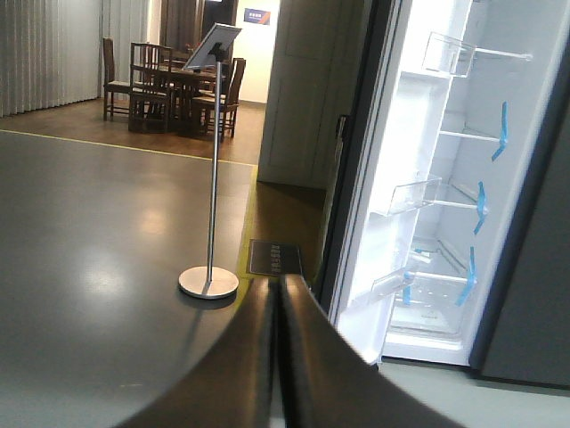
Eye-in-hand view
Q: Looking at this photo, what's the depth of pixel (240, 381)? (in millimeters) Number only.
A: 71
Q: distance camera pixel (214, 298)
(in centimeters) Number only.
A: 199.5
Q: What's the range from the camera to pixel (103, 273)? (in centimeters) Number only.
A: 211.1
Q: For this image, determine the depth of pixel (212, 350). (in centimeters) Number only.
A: 8.0
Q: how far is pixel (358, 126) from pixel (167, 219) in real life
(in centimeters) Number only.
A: 198.5
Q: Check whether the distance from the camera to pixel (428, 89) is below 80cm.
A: no
